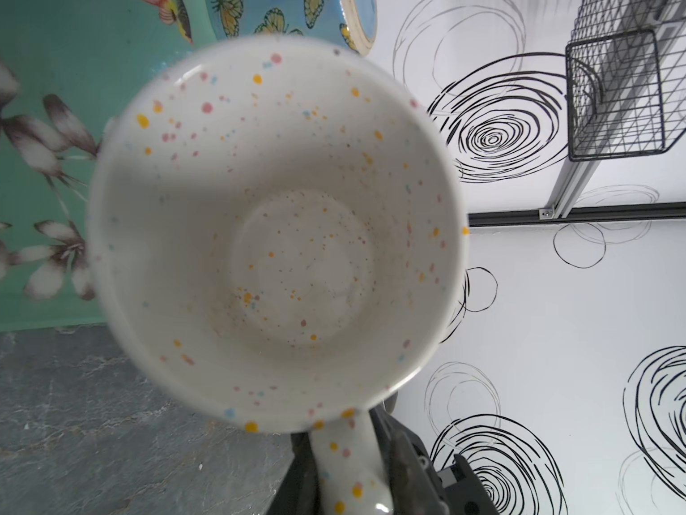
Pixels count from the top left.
<question>find the forward offset of the blue butterfly mug @ 339,21 from the fingertips along the approach axis</question>
<answer>0.208 metres along the approach axis.</answer>
<question>wrist cam says up or down from the gripper axis for the blue butterfly mug @ 339,21?</question>
<answer>Up.</answer>
<question>side-to-side offset of the handle @ 357,504 from fingertips</question>
<answer>Something like 0.001 metres right.</answer>
<question>Find the distance between the handle @ 357,504 and the camera.</question>
<answer>I'd say 0.072 metres.</answer>
